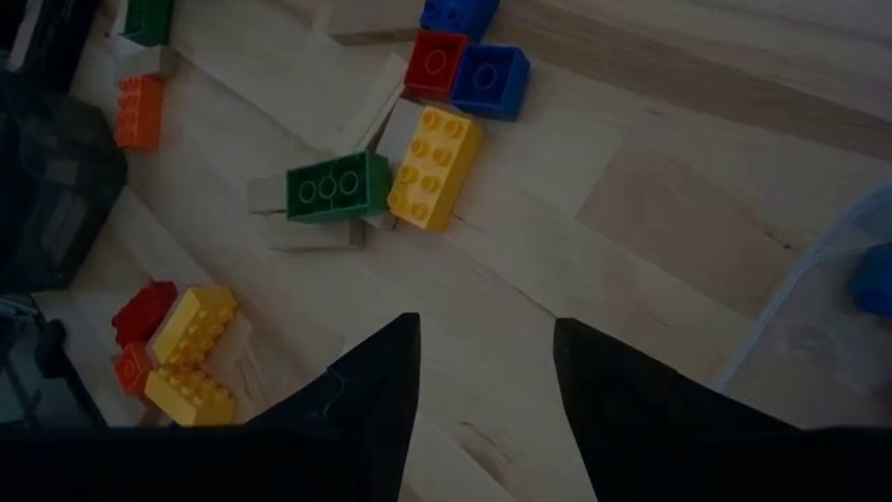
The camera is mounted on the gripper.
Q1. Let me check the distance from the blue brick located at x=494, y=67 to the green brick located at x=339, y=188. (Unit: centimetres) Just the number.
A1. 10.8

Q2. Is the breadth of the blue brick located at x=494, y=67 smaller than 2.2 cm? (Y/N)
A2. N.

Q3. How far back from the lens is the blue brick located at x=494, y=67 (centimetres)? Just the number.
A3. 23.4

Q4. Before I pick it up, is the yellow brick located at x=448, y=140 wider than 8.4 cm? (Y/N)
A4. N.

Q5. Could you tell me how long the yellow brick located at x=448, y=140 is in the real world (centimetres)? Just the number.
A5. 6.2

